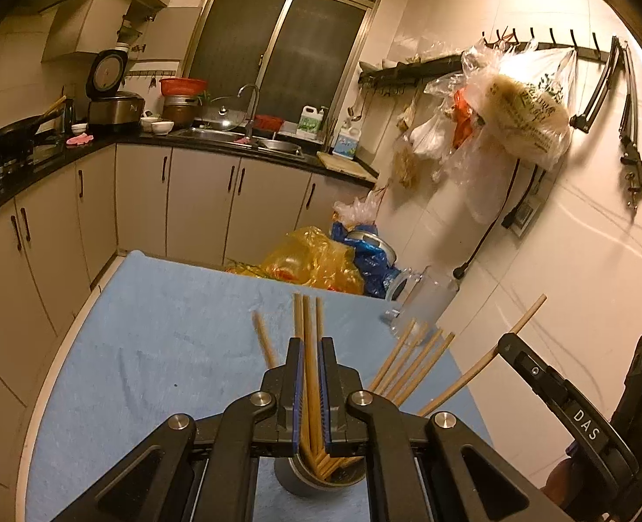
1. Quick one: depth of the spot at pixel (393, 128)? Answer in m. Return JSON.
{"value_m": 1.23}
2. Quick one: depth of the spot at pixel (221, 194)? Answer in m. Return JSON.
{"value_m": 1.29}
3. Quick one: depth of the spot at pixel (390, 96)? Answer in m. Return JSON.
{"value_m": 1.27}
